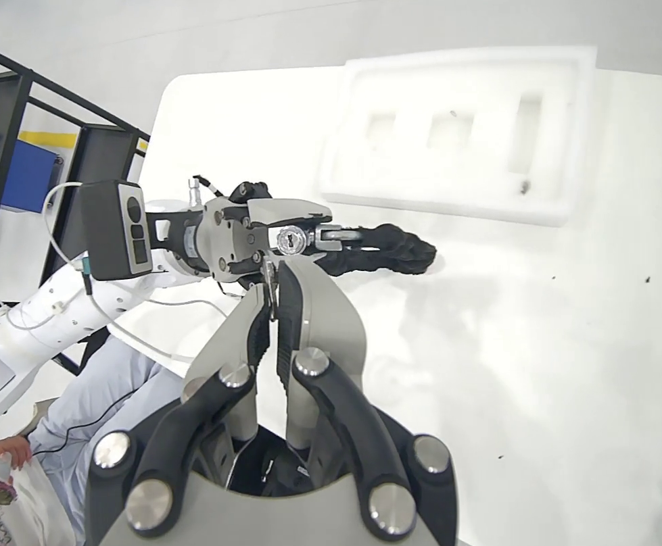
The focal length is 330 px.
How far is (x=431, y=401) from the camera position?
434 millimetres

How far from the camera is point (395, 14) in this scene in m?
1.17

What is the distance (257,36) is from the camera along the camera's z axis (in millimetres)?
1372

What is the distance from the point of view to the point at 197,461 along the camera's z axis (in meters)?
0.06

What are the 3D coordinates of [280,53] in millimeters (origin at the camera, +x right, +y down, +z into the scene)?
(-207, -904, 1320)

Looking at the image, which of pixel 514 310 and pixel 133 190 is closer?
pixel 133 190

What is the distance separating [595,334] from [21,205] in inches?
89.51

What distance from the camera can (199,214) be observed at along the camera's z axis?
0.31 meters

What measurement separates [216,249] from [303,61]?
1.29 metres

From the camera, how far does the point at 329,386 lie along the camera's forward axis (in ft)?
0.27

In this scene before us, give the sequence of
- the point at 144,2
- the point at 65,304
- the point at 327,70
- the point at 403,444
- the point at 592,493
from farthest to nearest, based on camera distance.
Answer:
1. the point at 144,2
2. the point at 327,70
3. the point at 592,493
4. the point at 65,304
5. the point at 403,444

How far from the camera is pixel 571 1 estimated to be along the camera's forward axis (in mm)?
980

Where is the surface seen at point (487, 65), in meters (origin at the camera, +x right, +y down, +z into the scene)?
(0.194, -0.257, 0.423)

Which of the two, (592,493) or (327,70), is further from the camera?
(327,70)

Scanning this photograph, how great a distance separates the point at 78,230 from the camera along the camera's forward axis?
109.2cm

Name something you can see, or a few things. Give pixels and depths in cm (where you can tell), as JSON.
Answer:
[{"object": "round keyhole", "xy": [289, 237], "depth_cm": 20.9}, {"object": "small silver key", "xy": [270, 276]}]

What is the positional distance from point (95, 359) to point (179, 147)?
58.7cm

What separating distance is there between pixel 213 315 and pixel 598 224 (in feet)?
1.86
